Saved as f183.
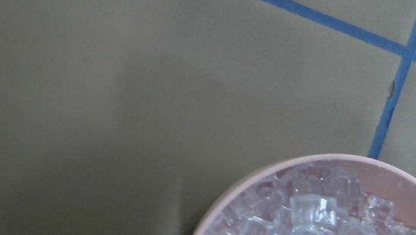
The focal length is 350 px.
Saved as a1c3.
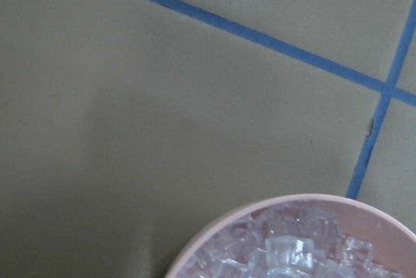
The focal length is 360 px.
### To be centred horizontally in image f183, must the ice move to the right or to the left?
left

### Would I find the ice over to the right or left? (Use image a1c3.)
right

